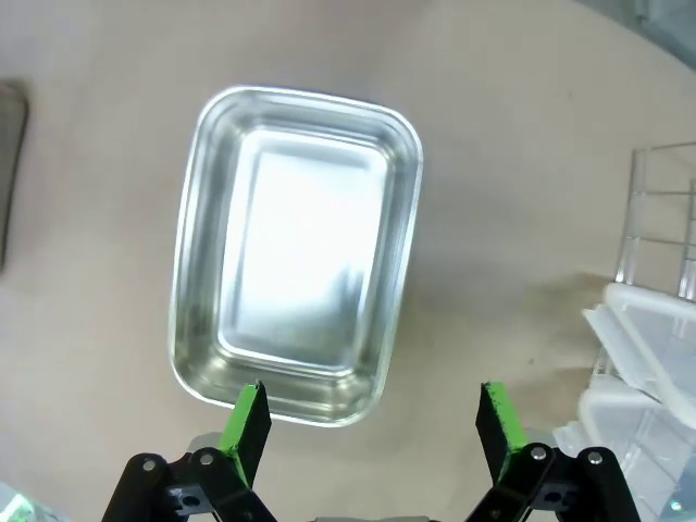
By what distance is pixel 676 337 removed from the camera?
0.275 meters

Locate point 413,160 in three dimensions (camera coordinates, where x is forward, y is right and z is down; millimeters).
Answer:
(229, 39, -67)

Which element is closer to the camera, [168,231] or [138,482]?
[138,482]

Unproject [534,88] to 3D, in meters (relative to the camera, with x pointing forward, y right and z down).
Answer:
(0.248, 0.138, -0.136)

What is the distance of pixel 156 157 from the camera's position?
0.251 meters

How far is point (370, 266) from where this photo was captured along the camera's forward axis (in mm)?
263

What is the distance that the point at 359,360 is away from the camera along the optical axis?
0.891 feet

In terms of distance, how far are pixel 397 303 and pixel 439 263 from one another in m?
0.042

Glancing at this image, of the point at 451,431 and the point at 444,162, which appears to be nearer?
the point at 444,162

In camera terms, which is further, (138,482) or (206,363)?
(206,363)

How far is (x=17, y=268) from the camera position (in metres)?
0.260

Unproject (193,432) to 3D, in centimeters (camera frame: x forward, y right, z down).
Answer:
(28.1, -12.4, 12.9)

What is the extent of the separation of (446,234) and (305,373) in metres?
0.138

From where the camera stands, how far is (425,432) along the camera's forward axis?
28.2 cm

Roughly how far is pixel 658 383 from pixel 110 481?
0.433 m

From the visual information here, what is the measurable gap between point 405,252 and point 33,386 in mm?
356

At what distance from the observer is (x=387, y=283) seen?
0.260 metres

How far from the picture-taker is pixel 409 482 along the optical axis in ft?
0.949

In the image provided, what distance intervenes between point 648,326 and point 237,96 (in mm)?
370

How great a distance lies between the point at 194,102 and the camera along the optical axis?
24.7cm

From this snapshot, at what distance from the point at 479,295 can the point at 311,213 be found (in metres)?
0.129
